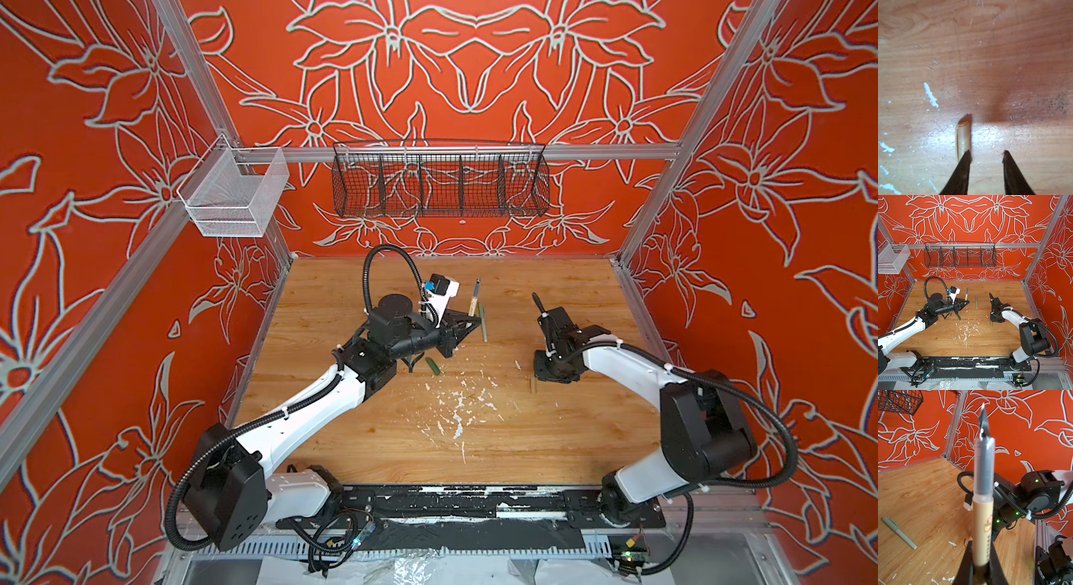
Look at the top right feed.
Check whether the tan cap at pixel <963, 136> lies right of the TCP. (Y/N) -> N
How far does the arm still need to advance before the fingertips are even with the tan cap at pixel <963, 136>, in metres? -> approx. 0.027 m
